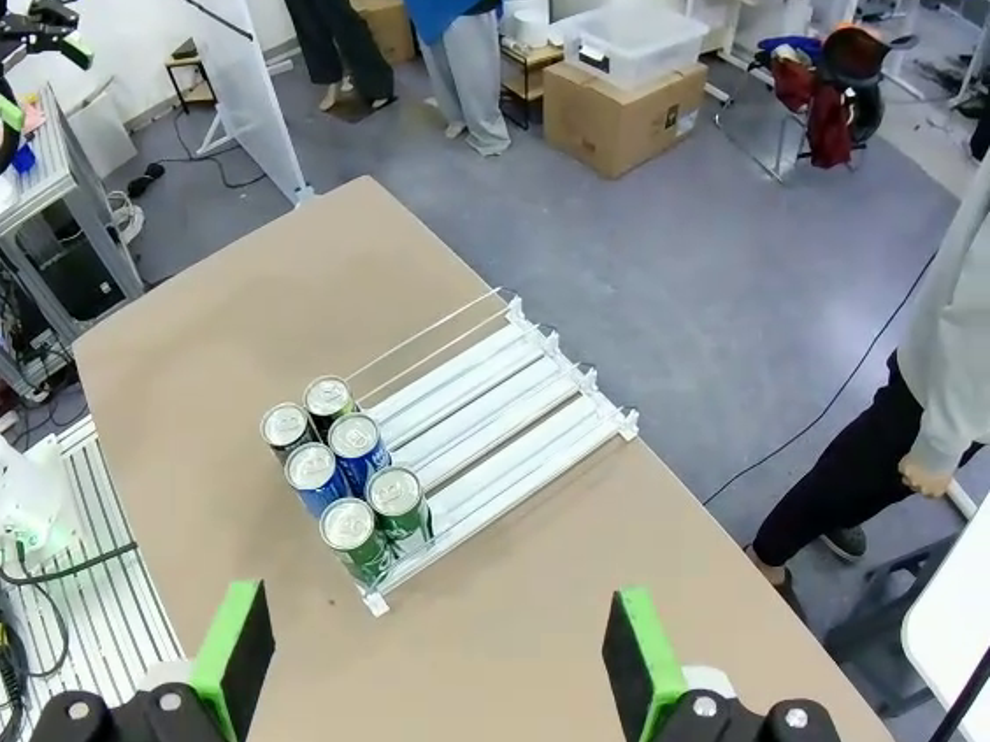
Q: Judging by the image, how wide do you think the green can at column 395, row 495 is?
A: 1.9 inches
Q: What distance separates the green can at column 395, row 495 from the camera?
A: 23.2 inches
